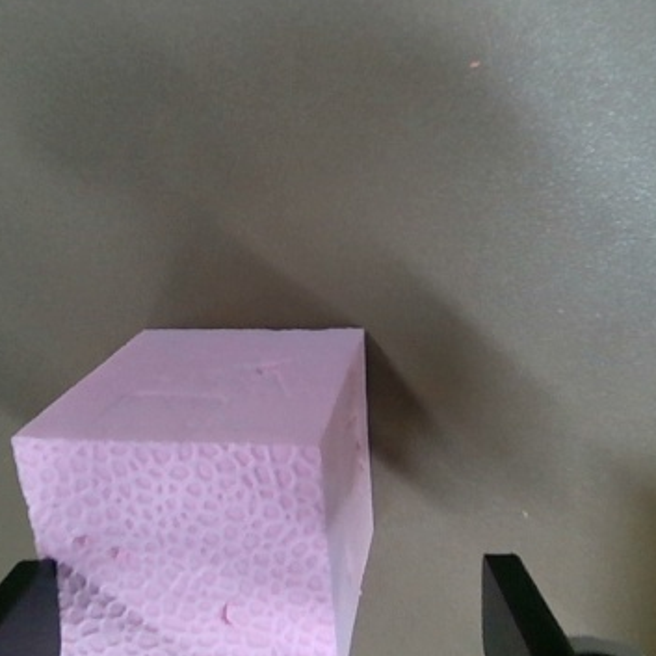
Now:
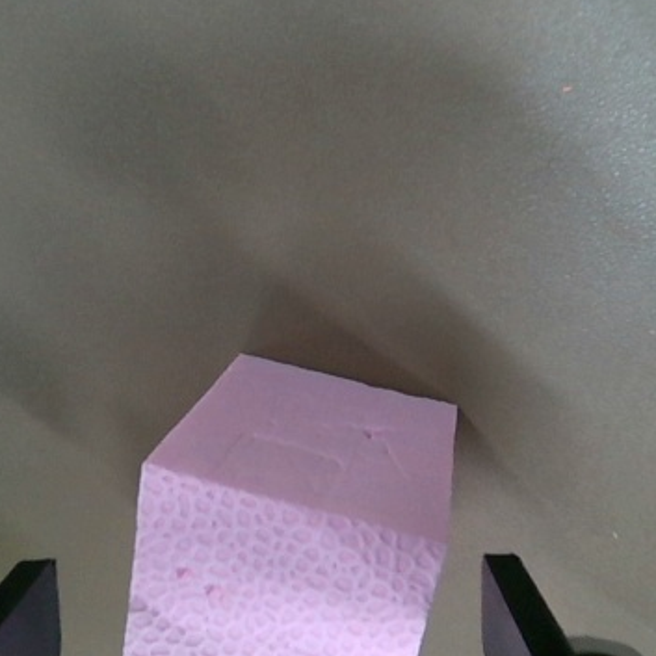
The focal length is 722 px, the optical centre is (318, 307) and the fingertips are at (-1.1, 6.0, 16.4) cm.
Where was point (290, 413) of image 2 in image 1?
[182, 368]
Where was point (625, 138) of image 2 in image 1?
[533, 115]
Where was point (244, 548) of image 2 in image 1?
[130, 500]
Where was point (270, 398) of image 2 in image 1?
[163, 360]
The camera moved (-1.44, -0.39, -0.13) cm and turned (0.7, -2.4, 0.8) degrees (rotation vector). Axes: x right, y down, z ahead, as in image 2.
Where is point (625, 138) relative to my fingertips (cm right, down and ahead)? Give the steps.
Match in image 1: (533, 115)
Lens distortion: small
With the camera's turn undone = (533, 115) rotated by (-0.7, 2.4, -0.8) degrees = (563, 119)
Shift in x = 563 - 625 = -62 px
Pixels from centre = 563 - 318 = 245 px
Depth = (focal length * move right - pixels from centre * move ahead) / shift = (722 * (-1.44) - 245 * (-0.13)) / (-62) = (-1039.68 - (-31.85)) / (-62) = -1007.83 / (-62) = 16.3 cm
Right of the camera = (x - centre x) * depth / focal length = (625 - 318) * 16.3 / 722 = 6.9 cm
Down from the camera = (y - centre y) * depth / focal length = (138 - 307) * 16.3 / 722 = -3.8 cm
Offset = (right, down, depth) - fingertips = (6.9, -3.8, 16.3) - (-1.1, 6.0, 16.4) = (8.0, -9.8, -0.1) cm
Between the fingers? no
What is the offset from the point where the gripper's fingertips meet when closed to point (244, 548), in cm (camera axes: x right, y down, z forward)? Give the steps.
Match in image 1: (130, 500)
Lens distortion: small
With the camera's turn undone = (130, 500) rotated by (-0.7, 2.4, -0.8) degrees = (164, 510)
Shift in x = 164 - 244 = -80 px
Pixels from centre = 164 - 318 = -154 px
Depth = (focal length * move right - pixels from centre * move ahead) / shift = (722 * (-1.44) - (-154) * (-0.13)) / (-80) = (-1039.68 - 20.02) / (-80) = -1059.7 / (-80) = 13.2 cm
Right of the camera = (x - centre x) * depth / focal length = (244 - 318) * 13.2 / 722 = -1.4 cm
Down from the camera = (y - centre y) * depth / focal length = (548 - 307) * 13.2 / 722 = 4.4 cm
Offset = (right, down, depth) - fingertips = (-1.4, 4.4, 13.2) - (-1.1, 6.0, 16.4) = (-0.3, -1.6, -3.2) cm
Between the fingers? no
